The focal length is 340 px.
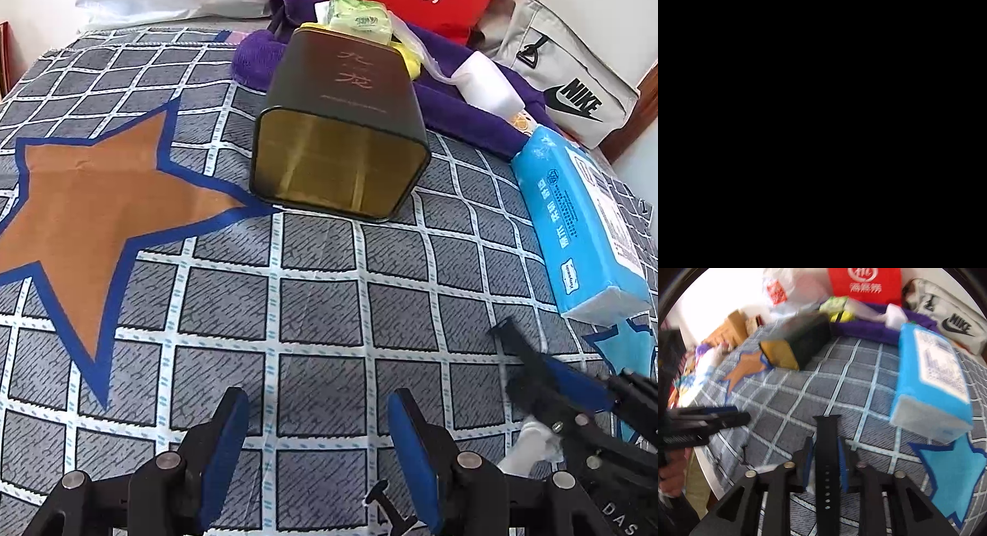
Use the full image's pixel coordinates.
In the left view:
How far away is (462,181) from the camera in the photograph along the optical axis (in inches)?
9.36

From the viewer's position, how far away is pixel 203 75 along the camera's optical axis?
22.4cm

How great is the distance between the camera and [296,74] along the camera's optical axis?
143mm

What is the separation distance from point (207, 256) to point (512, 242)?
0.658ft

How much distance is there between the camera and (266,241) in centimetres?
16.3

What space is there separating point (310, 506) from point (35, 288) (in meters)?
0.160

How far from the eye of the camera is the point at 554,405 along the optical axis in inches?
5.10

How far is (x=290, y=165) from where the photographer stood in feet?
0.511

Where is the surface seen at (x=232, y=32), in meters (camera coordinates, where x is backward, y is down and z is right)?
(-0.278, -0.250, -0.096)

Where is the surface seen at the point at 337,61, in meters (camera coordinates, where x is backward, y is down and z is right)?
(-0.160, -0.115, 0.005)

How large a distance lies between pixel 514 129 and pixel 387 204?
0.577 ft

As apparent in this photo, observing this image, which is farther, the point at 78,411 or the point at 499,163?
the point at 499,163

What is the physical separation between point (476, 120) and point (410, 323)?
0.190 m

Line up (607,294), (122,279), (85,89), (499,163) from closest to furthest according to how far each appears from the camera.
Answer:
1. (122,279)
2. (607,294)
3. (85,89)
4. (499,163)

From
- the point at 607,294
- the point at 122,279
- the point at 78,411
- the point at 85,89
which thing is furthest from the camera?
the point at 85,89

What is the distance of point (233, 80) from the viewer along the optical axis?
22.1 centimetres

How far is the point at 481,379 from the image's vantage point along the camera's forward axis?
15.6 cm

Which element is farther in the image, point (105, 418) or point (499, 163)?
point (499, 163)

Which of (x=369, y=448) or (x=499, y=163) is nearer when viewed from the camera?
(x=369, y=448)

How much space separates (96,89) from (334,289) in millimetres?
251

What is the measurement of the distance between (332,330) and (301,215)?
0.064m

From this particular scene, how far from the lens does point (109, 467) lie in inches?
3.65

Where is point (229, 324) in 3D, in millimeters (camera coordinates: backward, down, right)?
(-136, 23, -42)
